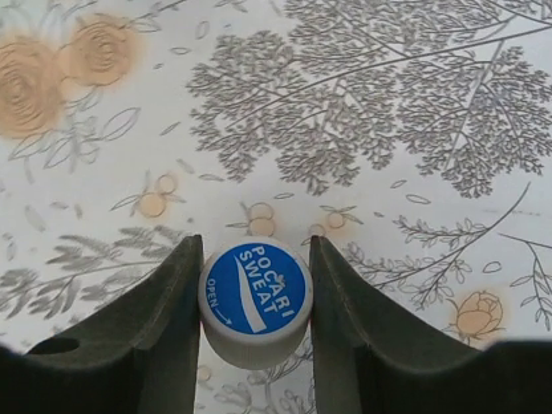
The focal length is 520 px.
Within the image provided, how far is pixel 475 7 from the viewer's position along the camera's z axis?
0.630 ft

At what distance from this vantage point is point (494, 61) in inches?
7.64

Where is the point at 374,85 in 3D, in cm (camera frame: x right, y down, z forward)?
(3.8, -4.7, 20.1)

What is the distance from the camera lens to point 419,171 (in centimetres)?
20.4

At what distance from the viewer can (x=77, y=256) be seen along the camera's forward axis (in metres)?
0.228

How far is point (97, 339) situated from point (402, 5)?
0.169m

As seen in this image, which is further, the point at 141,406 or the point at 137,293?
the point at 137,293

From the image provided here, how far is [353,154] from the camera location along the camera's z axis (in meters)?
0.206

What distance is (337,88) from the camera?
0.203 m

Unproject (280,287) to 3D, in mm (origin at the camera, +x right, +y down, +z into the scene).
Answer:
(1, 20, 133)

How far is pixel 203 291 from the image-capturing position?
0.132m

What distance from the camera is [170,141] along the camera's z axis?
0.705 feet

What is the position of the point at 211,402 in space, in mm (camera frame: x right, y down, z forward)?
(-28, 85, 229)

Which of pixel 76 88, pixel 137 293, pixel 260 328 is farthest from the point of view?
pixel 76 88

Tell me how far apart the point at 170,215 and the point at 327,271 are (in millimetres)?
118

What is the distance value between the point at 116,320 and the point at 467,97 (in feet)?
0.525

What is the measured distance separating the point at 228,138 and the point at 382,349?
149mm

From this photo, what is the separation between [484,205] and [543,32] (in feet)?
0.220

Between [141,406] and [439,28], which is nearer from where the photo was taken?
[141,406]

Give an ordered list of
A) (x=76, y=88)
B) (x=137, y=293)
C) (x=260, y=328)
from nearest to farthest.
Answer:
1. (x=137, y=293)
2. (x=260, y=328)
3. (x=76, y=88)

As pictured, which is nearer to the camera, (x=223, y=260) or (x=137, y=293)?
(x=137, y=293)

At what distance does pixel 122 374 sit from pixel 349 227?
155 mm

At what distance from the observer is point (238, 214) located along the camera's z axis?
216 mm
